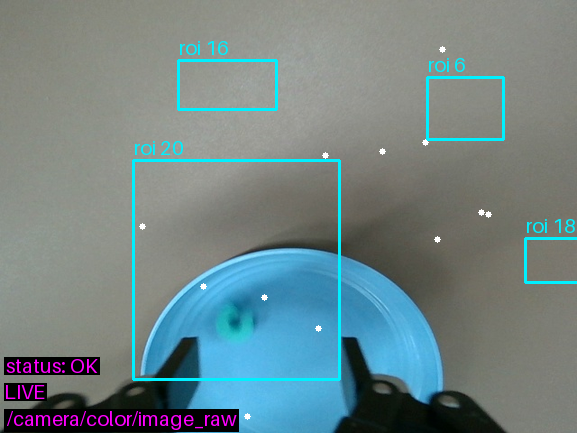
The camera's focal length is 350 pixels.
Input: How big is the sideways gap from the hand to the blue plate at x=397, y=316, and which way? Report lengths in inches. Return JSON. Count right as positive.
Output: {"right_in": 3.1}
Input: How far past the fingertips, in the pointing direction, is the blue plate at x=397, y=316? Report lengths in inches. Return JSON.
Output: {"answer_in": 2.5}
